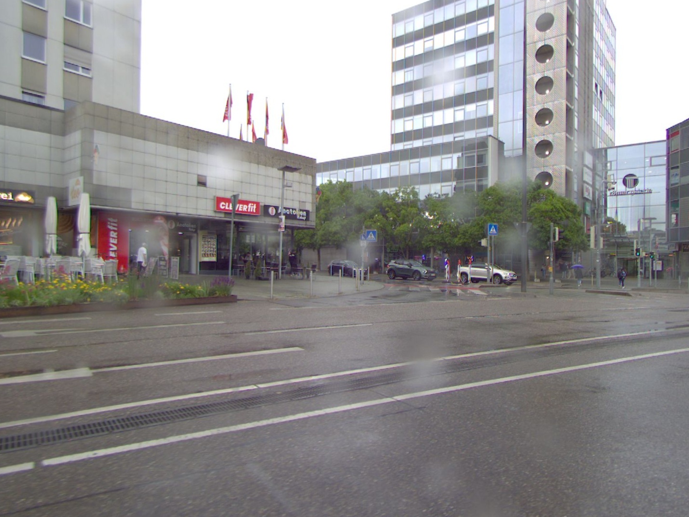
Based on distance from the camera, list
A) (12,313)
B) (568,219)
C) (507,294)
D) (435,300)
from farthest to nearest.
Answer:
1. (568,219)
2. (507,294)
3. (435,300)
4. (12,313)

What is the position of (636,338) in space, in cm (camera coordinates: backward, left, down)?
(-860, -531, 140)

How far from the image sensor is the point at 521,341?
8.12 meters

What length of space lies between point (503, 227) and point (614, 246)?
26.1m

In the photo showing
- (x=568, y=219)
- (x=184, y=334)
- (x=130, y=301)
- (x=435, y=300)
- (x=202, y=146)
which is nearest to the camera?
(x=184, y=334)

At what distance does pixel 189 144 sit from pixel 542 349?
22.4 meters

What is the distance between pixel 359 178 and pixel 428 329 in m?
18.3

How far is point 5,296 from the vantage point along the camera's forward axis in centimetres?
1054

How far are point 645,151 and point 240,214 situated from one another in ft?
176

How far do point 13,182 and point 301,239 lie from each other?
4378cm

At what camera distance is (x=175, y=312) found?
1069 centimetres

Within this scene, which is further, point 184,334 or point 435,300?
point 435,300

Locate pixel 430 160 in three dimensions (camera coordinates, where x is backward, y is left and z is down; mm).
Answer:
(-63535, -11551, -12670)

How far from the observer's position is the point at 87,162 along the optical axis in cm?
2132

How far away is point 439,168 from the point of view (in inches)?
2448

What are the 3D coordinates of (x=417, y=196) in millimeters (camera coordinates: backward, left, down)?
(-59881, -9226, -7558)

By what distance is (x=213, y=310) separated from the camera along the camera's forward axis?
451 inches

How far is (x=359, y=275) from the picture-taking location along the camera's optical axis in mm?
26869

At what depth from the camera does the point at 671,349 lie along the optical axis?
7.59 metres

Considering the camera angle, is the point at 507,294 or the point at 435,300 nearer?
the point at 435,300

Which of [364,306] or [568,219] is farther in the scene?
[568,219]

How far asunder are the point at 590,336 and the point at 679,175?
51.6 metres

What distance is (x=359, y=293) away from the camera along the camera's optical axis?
26873 millimetres
